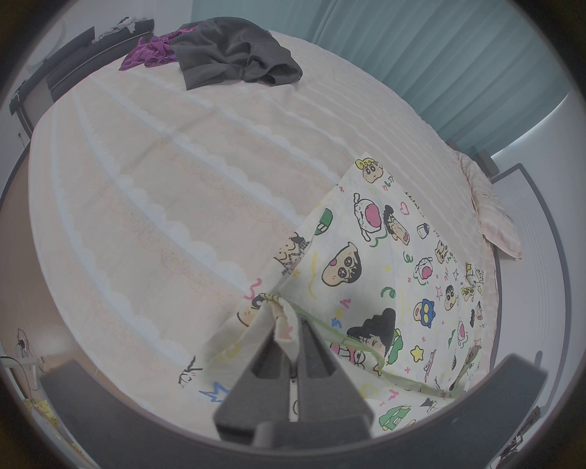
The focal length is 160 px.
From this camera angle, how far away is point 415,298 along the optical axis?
0.17m

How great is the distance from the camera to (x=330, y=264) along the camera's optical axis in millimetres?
143

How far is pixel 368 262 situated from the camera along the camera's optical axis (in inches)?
6.16

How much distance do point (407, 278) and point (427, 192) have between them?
235mm

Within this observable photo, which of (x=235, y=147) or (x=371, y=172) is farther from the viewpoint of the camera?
(x=371, y=172)

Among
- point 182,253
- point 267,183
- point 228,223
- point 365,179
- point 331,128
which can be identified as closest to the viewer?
point 182,253

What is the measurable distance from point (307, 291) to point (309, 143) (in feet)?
0.60

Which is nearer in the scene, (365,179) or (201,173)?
(201,173)

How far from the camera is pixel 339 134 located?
0.748ft

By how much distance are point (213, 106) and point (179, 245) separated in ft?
0.65

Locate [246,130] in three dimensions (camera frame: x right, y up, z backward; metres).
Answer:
(-0.057, 0.129, -0.172)

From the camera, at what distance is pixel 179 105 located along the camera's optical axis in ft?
0.51

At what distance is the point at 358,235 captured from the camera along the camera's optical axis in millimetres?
166

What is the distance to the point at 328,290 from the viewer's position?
0.14m

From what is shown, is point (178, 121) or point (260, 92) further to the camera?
point (260, 92)

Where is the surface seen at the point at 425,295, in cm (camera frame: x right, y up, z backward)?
(19.3, -8.8, -18.0)

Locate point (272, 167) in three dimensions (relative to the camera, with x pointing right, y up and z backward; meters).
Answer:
(-0.022, 0.073, -0.164)

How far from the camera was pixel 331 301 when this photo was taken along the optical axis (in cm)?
13.2

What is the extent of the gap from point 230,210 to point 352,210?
0.430 feet

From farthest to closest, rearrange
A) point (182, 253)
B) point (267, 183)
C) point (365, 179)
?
point (365, 179) → point (267, 183) → point (182, 253)

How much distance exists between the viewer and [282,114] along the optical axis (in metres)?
0.20

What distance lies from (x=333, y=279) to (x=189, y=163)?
7.21 inches

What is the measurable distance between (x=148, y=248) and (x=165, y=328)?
0.212 ft
